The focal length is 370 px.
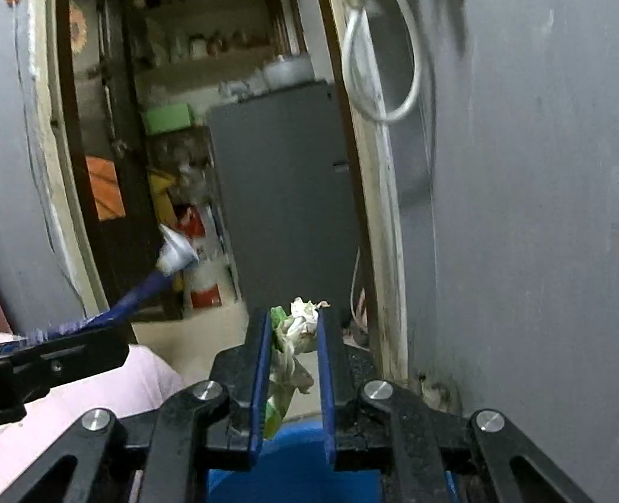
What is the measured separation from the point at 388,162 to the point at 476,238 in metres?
0.261

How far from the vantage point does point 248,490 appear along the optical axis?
0.335 metres

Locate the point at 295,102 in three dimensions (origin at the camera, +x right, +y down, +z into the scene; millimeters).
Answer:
(-41, -465, 1075)

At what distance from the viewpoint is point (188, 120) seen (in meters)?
1.726

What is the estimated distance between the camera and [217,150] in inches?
41.12

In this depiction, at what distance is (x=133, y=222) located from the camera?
4.808 feet

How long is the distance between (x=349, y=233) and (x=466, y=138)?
0.634m

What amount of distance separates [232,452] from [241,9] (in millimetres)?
2199

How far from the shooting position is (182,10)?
1648mm

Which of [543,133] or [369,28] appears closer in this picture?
[543,133]

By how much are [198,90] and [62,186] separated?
1425 mm

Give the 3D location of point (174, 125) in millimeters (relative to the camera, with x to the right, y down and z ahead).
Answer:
(-692, -647, 1706)

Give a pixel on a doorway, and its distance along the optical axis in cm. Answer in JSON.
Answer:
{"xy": [191, 120], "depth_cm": 173.9}

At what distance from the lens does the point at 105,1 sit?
3.873 feet

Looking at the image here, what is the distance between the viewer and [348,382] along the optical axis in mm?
83

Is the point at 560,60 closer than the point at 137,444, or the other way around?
the point at 137,444

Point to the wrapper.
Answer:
(177, 252)

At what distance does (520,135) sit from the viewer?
1.576 ft

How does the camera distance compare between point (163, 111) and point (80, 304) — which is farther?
point (163, 111)
